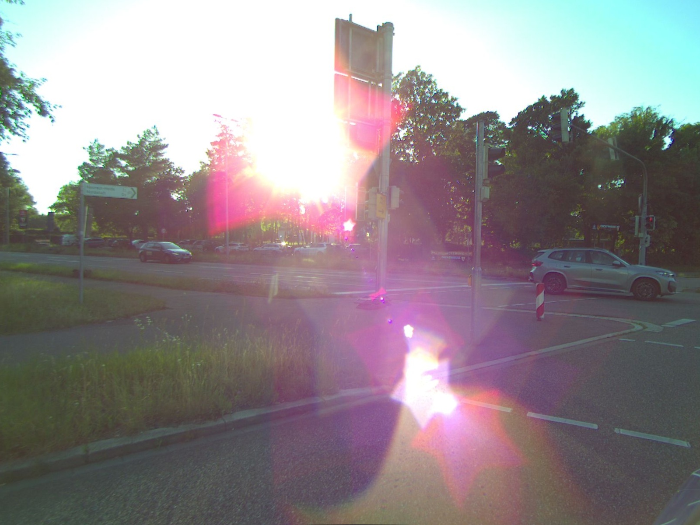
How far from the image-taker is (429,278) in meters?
20.4

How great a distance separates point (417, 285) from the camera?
16950 mm

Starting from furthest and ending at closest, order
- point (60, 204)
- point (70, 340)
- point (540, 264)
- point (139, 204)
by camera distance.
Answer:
point (60, 204)
point (139, 204)
point (540, 264)
point (70, 340)

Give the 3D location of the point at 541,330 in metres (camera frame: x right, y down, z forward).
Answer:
(3.58, 1.24, 8.08)

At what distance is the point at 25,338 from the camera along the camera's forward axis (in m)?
6.33

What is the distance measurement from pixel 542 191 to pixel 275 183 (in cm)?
3890

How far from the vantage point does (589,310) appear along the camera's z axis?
10837mm

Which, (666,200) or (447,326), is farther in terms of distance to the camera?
(666,200)

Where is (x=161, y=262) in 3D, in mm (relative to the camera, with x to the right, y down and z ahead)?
(-12853, -12, 29899)

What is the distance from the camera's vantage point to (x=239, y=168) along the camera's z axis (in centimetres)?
6492

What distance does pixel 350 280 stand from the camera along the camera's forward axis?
19.1 metres

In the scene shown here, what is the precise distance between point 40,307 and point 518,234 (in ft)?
118

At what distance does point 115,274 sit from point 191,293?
22.3ft

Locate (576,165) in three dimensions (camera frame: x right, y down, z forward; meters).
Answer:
(22.46, -9.24, 42.49)

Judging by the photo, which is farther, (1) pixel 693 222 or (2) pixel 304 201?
(2) pixel 304 201

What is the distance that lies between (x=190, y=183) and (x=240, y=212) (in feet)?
30.9

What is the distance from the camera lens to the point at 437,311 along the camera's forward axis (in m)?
10.4

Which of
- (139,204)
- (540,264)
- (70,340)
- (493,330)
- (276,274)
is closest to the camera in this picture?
(70,340)

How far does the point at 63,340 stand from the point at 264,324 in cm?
301

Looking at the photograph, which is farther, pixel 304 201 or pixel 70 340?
pixel 304 201

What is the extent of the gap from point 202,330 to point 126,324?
54.3 inches

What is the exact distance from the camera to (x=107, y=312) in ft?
27.8

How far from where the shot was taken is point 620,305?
38.7ft
